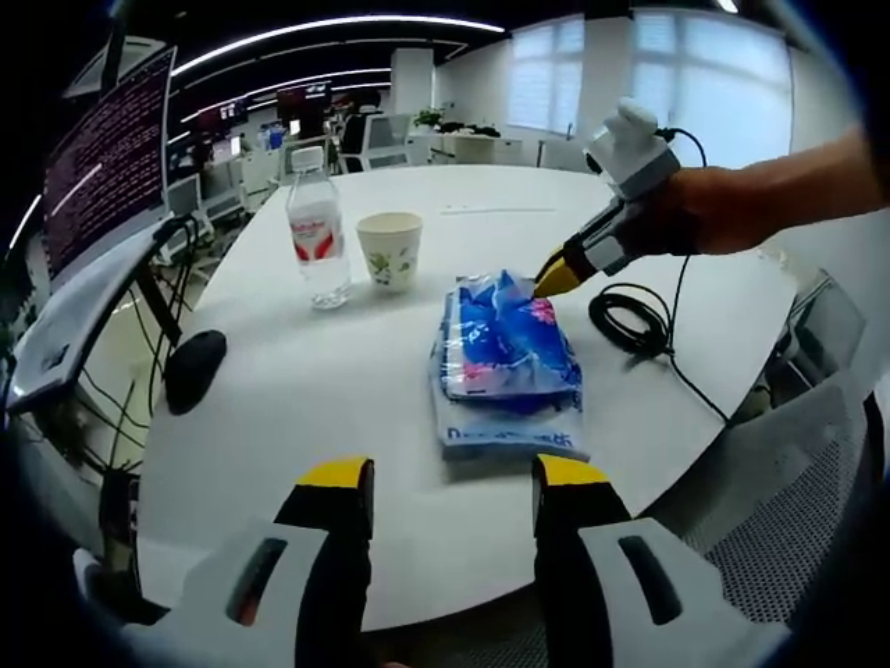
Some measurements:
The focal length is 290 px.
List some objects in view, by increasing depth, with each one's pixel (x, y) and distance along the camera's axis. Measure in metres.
1. blue tissue pack: [505, 380]; 0.210 m
2. clear plastic bottle: [313, 209]; 0.238 m
3. paper cup: [390, 242]; 0.286 m
4. gray mesh chair: [559, 155]; 1.442 m
5. gray mesh chair: [287, 176]; 1.961 m
6. gray mesh chair: [377, 141]; 1.971 m
7. computer monitor: [308, 106]; 2.176 m
8. green potted plant: [429, 117]; 2.956 m

